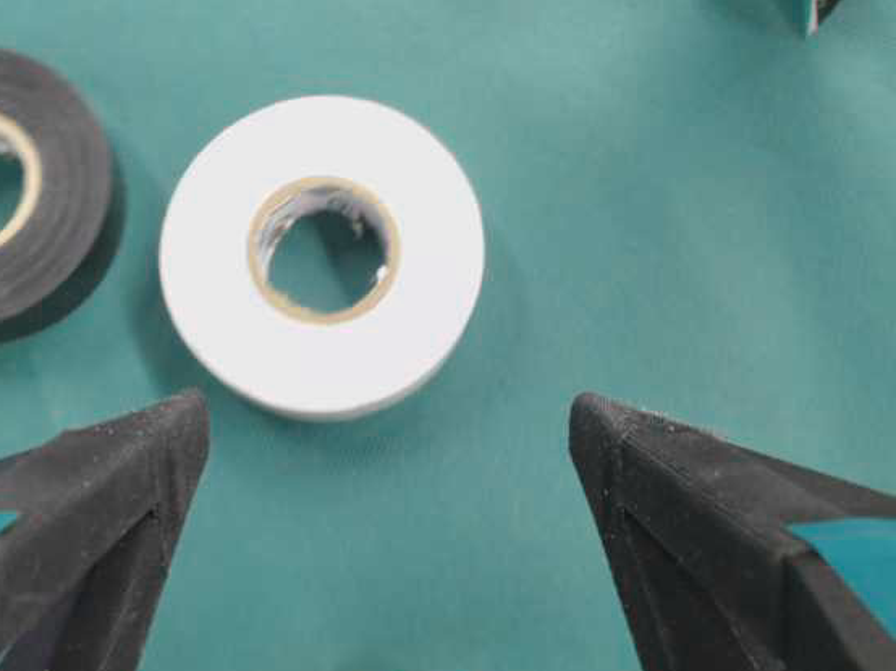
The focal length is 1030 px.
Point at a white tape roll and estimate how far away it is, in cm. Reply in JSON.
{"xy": [301, 157], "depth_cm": 24.6}
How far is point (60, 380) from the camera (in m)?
0.256
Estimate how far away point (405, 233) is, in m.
0.242
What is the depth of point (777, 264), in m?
0.260
